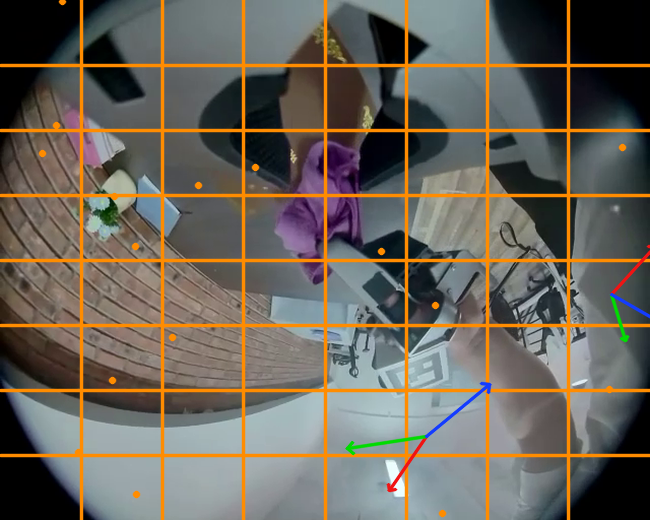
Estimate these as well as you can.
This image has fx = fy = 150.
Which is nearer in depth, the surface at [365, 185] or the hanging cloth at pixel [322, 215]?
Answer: the surface at [365, 185]
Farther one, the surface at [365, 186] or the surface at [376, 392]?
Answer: the surface at [376, 392]
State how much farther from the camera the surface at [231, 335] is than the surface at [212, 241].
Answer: 39.2 cm
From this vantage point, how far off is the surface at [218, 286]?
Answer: 70.1 cm
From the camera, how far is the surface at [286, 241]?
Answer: 13.8 cm
